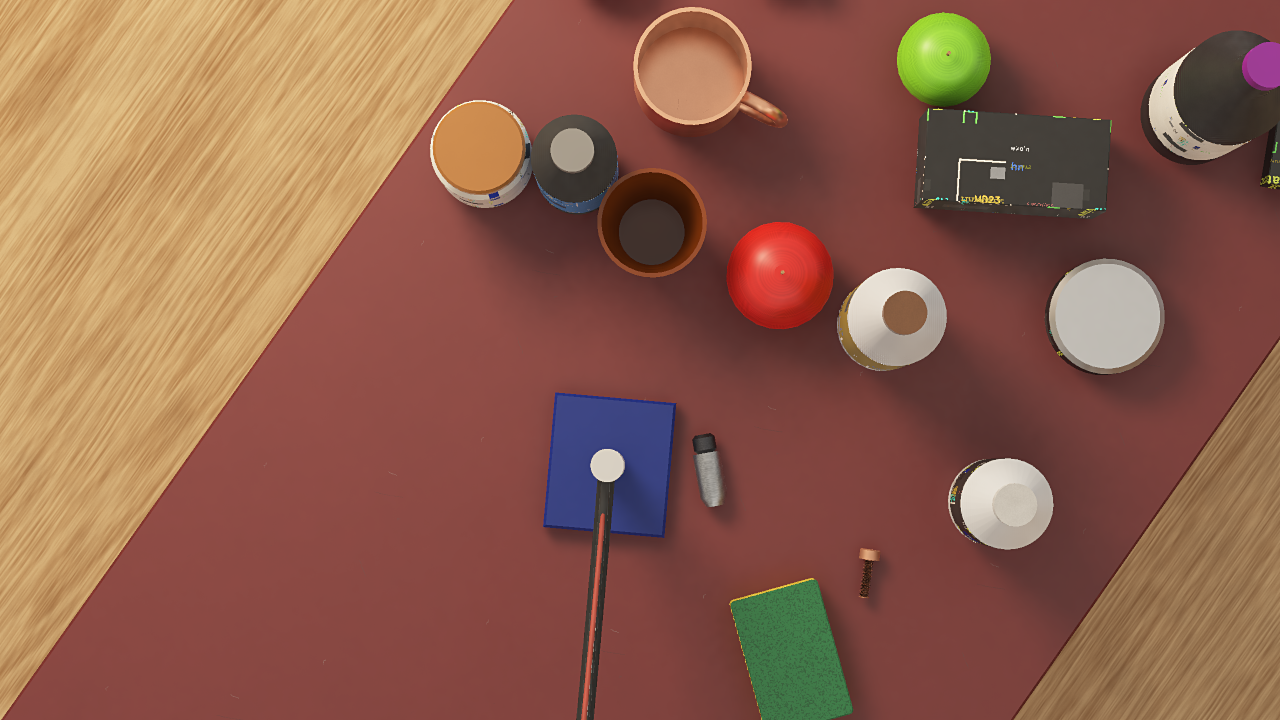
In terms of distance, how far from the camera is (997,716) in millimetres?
2384

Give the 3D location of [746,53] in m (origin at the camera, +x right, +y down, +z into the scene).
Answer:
(0.077, -0.220, 2.310)

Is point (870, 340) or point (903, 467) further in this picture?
point (903, 467)

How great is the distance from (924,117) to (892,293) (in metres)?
0.19

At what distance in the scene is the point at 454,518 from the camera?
2389 mm

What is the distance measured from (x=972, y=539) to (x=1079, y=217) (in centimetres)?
25.3

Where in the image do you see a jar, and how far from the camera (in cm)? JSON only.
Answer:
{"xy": [482, 154], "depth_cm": 229.8}

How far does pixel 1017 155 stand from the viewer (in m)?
2.32

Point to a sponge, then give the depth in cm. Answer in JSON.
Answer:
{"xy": [791, 653], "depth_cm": 235.4}

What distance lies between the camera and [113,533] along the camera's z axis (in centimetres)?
300.8

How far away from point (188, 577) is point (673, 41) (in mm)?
538

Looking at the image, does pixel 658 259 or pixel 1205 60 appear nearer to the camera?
pixel 1205 60

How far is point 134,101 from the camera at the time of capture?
9.911ft

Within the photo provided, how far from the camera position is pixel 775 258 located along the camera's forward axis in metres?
2.32

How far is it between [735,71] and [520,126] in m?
0.18

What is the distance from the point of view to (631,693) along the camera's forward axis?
2385 millimetres

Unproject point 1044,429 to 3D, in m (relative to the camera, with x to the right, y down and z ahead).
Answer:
(0.301, 0.052, 2.391)

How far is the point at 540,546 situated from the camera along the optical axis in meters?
2.39
